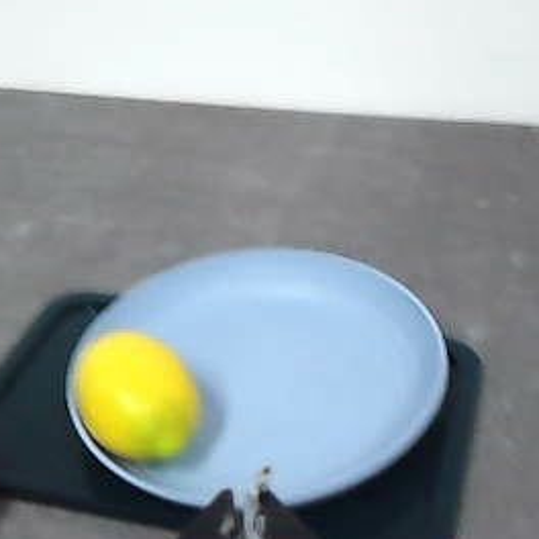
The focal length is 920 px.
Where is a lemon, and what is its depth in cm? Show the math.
Location: (135, 390)
Edges: (136, 331), (136, 460)
Span in pixels = 460 - 331 = 129 px
Physical span ≈ 6.6 cm
Depth = focal length · physical span / span in pixels = 920 · 6.6 / 129 = 47.1 cm
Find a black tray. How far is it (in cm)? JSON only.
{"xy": [13, 442], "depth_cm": 49.0}
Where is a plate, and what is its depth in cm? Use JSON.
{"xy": [313, 354], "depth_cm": 51.8}
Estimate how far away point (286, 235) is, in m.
0.64
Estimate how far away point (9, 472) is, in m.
0.47
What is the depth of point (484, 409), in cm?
49.3
